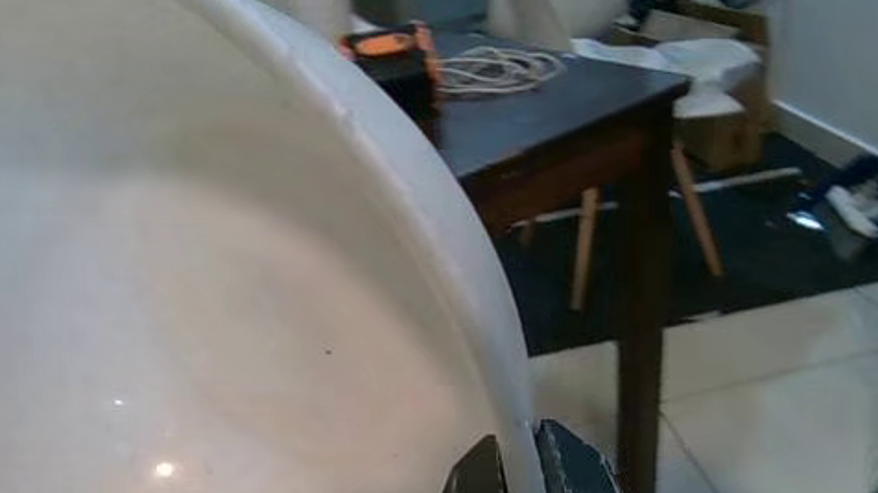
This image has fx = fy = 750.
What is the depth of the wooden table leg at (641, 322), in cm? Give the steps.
Physical size ≈ 5.2 cm
Edges: (618, 321), (664, 323)
Size in the image = sqrt((664 - 618)^2 + (323 - 321)^2) = 46 px
Depth = focal length * physical size / size in the image = 750 * 5.2 / 46 = 84.8 cm
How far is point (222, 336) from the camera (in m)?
0.147
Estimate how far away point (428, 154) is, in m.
0.076
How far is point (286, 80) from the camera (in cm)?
6.1
